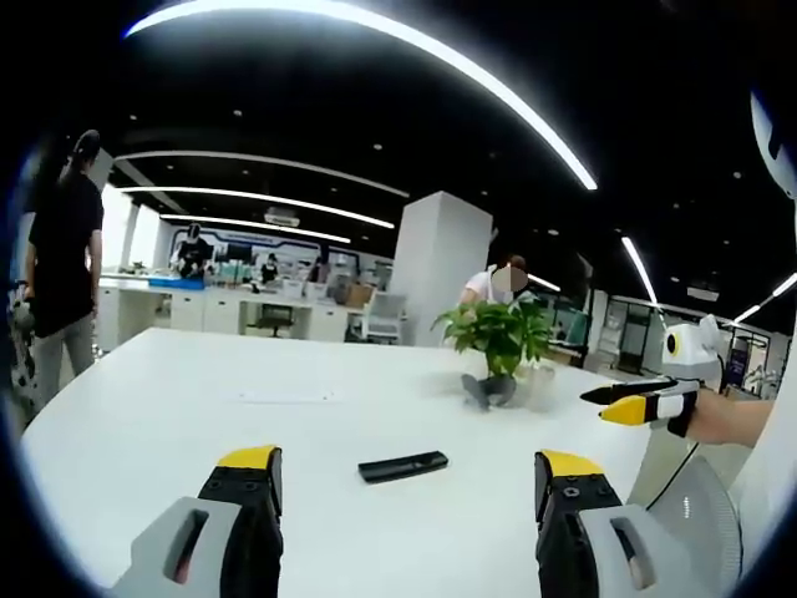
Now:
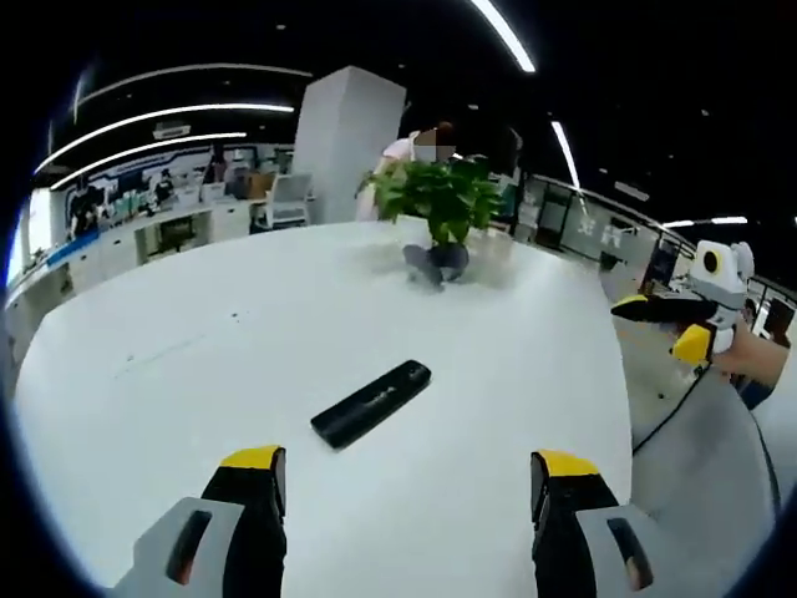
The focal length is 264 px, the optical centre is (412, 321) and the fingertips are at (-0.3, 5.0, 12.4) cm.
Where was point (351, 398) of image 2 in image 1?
[389, 461]
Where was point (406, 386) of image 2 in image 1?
[428, 464]
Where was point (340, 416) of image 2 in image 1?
[378, 468]
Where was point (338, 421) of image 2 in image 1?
[376, 470]
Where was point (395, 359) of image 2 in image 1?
[429, 450]
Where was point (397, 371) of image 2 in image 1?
[425, 455]
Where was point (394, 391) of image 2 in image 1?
[419, 465]
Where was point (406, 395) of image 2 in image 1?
[427, 469]
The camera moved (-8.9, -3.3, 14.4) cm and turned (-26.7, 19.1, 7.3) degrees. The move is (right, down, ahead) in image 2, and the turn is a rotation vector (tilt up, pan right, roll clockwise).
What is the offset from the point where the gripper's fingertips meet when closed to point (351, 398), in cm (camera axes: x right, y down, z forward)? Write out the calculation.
Match in image 1: (389, 461)
Lens distortion: too large to triangulate
Depth ≈ 26.1 cm
Right of the camera ≈ -6.3 cm
Down from the camera ≈ 8.0 cm
Offset = (right, down, depth) − fingertips = (-6.3, 8.0, 26.1) − (-0.3, 5.0, 12.4) = (-6.0, 3.0, 13.7) cm
Is that point where the fingertips would close? no
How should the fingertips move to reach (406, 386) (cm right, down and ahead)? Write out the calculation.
Match in image 1: (428, 464)
Lens distortion: too large to triangulate
Depth ≈ 28.8 cm
Right of the camera ≈ -0.6 cm
Down from the camera ≈ 7.3 cm
Offset = (right, down, depth) − fingertips = (-0.6, 7.3, 28.8) − (-0.3, 5.0, 12.4) = (-0.3, 2.3, 16.4) cm
Is that point where the fingertips would close? no
